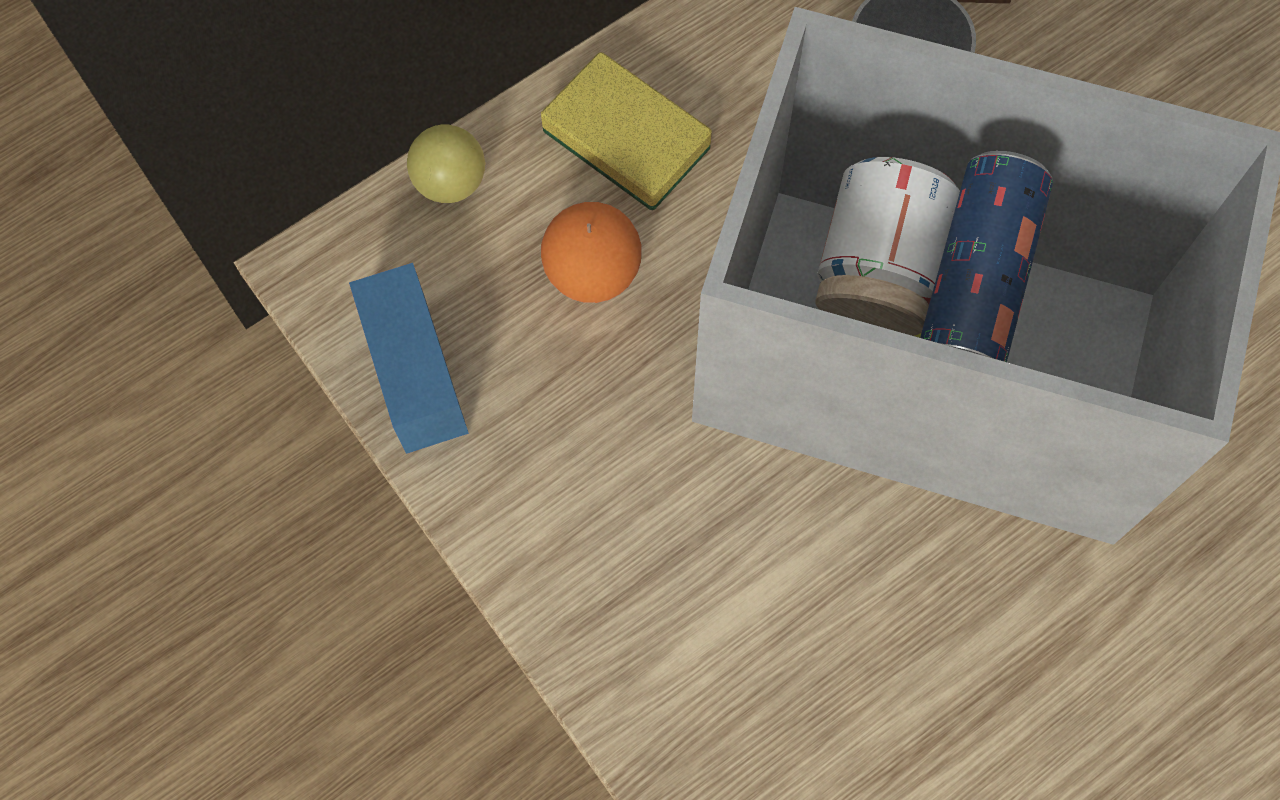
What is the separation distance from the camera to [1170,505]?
104.1cm

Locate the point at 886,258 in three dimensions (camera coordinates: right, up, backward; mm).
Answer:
(149, 86, -916)

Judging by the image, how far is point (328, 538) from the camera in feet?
5.712

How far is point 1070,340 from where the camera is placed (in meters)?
1.080

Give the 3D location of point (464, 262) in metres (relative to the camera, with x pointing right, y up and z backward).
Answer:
(-0.128, 0.101, -1.109)

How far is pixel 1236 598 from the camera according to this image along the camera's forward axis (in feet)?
3.341

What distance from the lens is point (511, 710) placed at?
167.2cm

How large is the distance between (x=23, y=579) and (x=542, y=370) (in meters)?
0.934

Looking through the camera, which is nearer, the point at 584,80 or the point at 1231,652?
the point at 1231,652

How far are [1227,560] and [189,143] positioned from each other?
1.013 meters

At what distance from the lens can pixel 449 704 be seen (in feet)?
5.495

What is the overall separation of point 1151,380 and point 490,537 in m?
0.458

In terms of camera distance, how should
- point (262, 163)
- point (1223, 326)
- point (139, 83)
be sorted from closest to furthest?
point (1223, 326), point (139, 83), point (262, 163)

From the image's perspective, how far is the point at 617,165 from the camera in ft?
3.628

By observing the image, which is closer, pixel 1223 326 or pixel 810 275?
pixel 1223 326

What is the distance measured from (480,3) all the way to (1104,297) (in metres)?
0.788

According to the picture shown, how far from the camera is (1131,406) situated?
83.3cm
